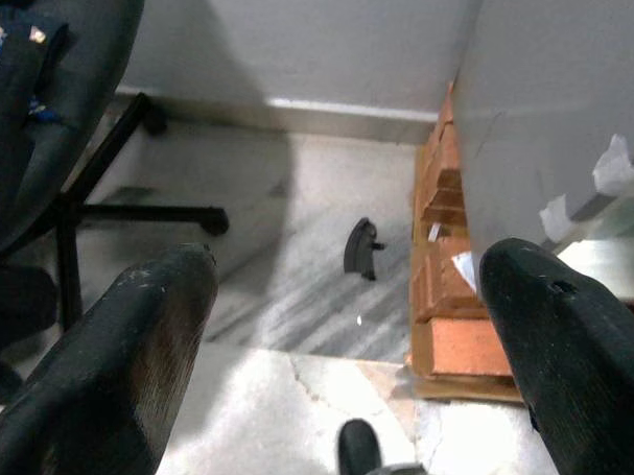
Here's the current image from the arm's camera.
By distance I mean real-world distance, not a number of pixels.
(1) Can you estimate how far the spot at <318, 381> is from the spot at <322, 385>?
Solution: About 1.0 centimetres
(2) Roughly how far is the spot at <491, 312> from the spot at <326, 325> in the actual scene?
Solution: About 70.6 centimetres
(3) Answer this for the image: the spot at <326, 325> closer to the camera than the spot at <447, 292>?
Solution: No
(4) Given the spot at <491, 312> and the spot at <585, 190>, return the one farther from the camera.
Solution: The spot at <585, 190>
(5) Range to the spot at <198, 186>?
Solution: About 90.0 centimetres
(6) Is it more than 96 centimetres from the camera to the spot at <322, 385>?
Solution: No
